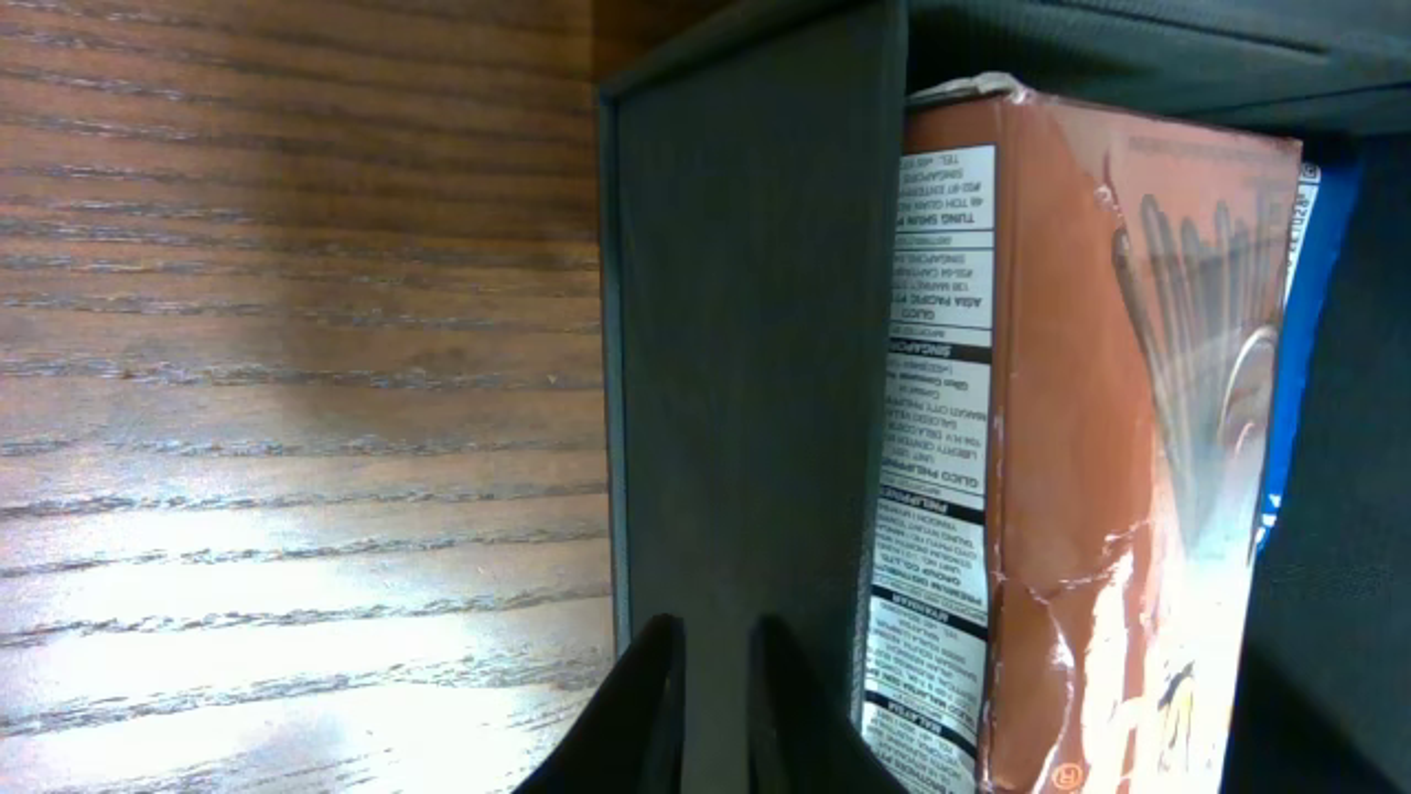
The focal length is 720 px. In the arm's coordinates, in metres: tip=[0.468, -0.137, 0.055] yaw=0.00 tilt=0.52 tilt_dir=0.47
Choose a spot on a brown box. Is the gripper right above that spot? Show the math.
Brown box: at (1094, 217)
Where the gripper would land: (574, 496)
Gap right in the image ≈ 0.032 m
Gap up in the image ≈ 0.057 m
Image right, in the arm's axes = (cos(yaw), sin(yaw)) = (cos(0.00), sin(0.00)) = (1.000, 0.000)
Image up, in the arm's axes = (-sin(yaw), cos(yaw)) = (0.000, 1.000)
Move = gap right × image right + gap up × image up = 0.032 × (1.000, 0.000) + 0.057 × (0.000, 1.000) = (0.032, 0.057) m
New position = tip + move = (0.468, -0.137) + (0.032, 0.057) = (0.500, -0.080) m
Length of the move = √(0.032² + 0.057²) = 0.065 m
Lined up (within 0.02 m)? 0.065 ≥ 0.02, so no
